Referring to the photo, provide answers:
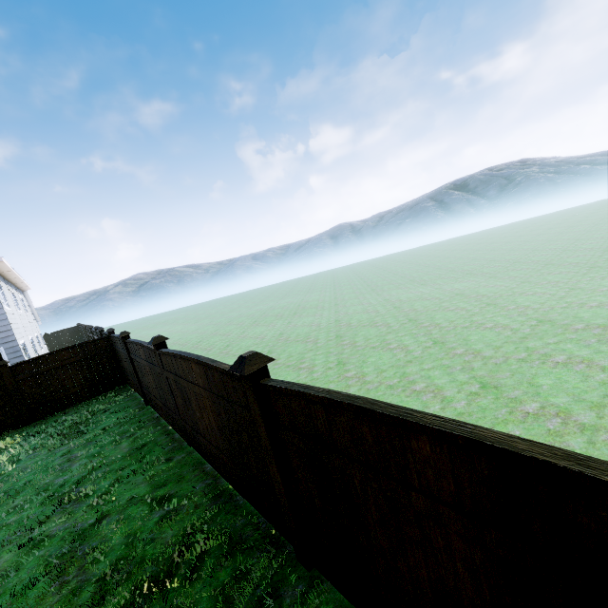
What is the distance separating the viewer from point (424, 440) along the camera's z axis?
4.88 feet

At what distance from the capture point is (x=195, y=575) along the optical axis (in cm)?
323

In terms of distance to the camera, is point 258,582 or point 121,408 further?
point 121,408

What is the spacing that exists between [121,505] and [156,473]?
663 millimetres

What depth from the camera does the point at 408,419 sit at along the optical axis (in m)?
1.51

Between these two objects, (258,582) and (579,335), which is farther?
(579,335)

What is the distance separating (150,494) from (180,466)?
0.70m

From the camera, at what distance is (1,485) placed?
632 centimetres

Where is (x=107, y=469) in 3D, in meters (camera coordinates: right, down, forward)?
(-3.78, 3.20, 5.86)

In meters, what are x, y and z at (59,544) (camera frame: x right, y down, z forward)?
(-3.42, 3.36, 4.25)

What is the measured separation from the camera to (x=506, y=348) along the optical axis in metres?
6.53

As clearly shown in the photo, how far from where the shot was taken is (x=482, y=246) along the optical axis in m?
28.2

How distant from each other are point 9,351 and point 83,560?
559 inches

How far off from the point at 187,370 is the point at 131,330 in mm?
36093

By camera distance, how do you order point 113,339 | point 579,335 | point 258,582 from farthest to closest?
1. point 113,339
2. point 579,335
3. point 258,582

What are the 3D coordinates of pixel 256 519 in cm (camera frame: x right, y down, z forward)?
(-59, 268, 379)

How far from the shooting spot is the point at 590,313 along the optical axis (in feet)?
23.8

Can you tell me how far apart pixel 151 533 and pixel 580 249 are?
21.0 m

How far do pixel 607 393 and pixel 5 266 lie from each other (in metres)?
21.5

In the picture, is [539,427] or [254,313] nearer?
[539,427]

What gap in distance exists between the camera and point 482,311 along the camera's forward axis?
9484 millimetres

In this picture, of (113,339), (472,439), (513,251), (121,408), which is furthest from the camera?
(513,251)

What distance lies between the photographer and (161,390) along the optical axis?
6629 mm
